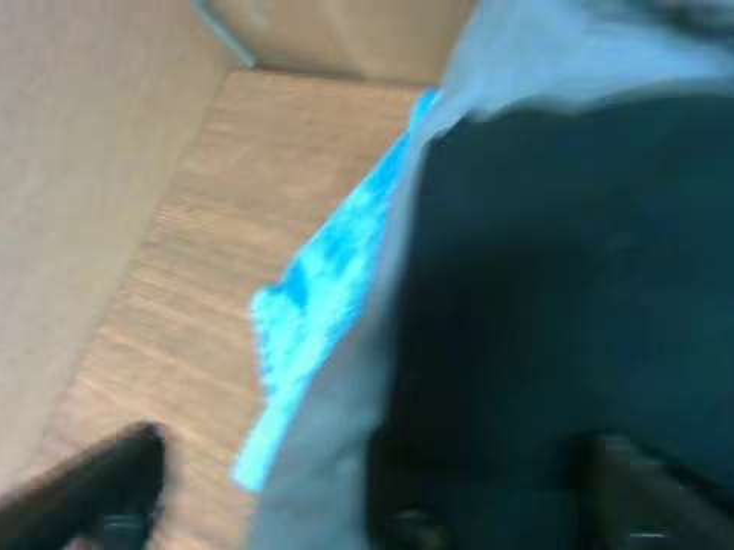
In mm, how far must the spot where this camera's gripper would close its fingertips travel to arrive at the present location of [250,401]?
176

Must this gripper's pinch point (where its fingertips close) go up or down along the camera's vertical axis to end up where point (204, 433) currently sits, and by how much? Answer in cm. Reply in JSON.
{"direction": "down", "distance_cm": 4.9}

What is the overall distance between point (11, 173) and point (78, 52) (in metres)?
0.076

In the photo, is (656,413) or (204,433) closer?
(656,413)

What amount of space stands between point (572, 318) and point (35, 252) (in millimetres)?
295

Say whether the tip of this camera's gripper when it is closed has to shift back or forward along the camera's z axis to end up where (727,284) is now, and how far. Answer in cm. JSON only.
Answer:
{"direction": "forward", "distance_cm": 1.9}

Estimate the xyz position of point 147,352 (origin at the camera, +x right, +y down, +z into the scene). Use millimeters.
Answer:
(-128, 45, 295)

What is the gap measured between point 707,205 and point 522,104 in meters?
0.058

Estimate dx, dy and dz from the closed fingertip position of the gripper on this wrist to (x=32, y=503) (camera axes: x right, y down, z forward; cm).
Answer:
(-4.5, -0.5, -3.1)

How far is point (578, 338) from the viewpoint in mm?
123

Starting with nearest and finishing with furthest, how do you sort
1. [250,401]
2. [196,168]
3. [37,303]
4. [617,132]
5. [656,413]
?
[656,413]
[617,132]
[250,401]
[37,303]
[196,168]

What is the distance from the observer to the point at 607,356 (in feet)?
0.392

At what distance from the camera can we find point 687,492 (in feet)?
0.219

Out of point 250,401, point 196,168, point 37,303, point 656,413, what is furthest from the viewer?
point 196,168

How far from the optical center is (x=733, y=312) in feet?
0.369

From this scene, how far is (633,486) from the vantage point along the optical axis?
0.077 metres

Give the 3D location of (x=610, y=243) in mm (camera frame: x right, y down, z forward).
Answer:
(63, -8, 125)

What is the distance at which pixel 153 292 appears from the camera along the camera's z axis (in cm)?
30.8

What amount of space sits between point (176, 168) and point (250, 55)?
0.316ft

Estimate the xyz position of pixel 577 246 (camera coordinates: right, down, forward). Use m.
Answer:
(0.055, -0.007, 0.128)

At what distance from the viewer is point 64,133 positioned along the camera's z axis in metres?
0.286

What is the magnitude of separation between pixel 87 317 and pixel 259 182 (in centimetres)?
13.7

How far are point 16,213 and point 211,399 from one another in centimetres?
15.0

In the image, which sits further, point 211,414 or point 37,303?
point 37,303

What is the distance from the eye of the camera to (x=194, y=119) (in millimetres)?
342

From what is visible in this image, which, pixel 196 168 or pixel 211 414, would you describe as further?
pixel 196 168

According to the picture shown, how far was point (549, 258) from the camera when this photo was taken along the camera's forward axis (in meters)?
0.129
